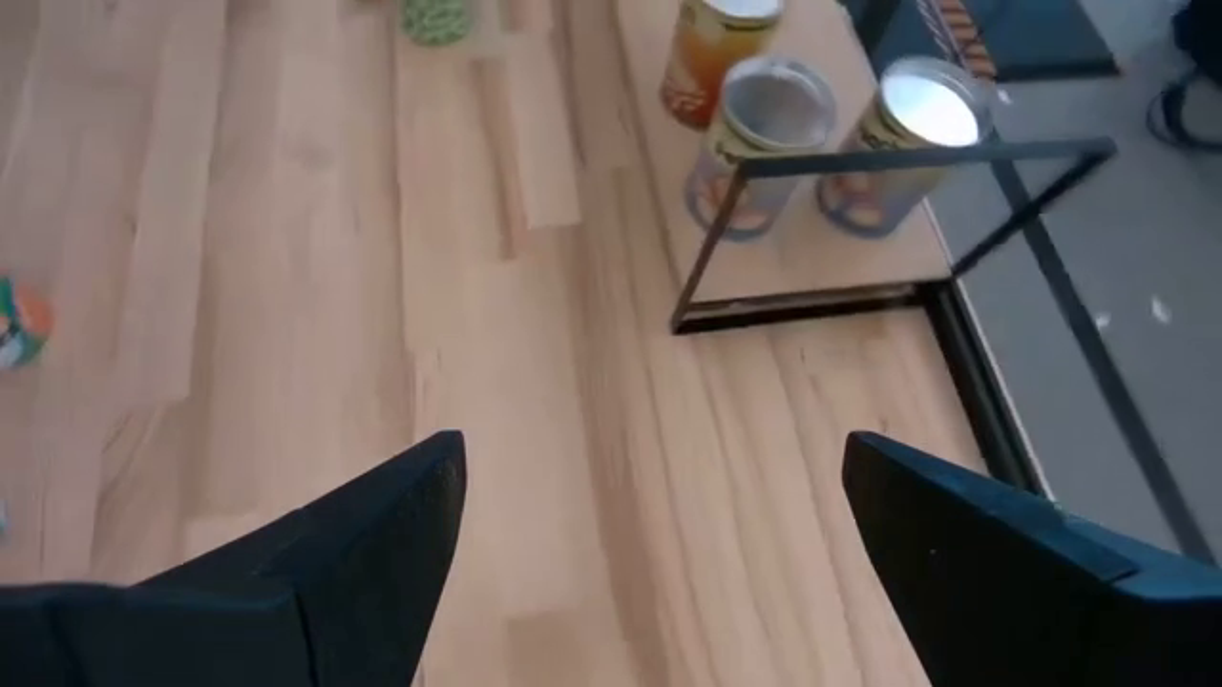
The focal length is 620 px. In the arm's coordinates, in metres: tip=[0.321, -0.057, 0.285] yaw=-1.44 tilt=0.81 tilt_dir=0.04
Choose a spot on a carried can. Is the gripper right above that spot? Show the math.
Carried can: pixel (774, 121)
Going straight down, the gripper lands at: (576, 586)
Gap right in the image ≈ 0.101 m
Gap up in the image ≈ 0.237 m
Image right, in the arm's axes = (cos(yaw), sin(yaw)) = (cos(-1.44), sin(-1.44)) = (0.130, -0.991)
Image up, in the arm's axes = (-sin(yaw), cos(yaw)) = (0.991, 0.130)
Move = gap right × image right + gap up × image up = 0.101 × (0.130, -0.991) + 0.237 × (0.991, 0.130) = (0.248, -0.069) m
Target = tip + move = (0.321, -0.057) + (0.248, -0.069) = (0.569, -0.126) m
Length of the move = √(0.248² + (-0.069)²) = 0.257 m
Lined up (within 0.02 m)? 0.257 ≥ 0.02, so no
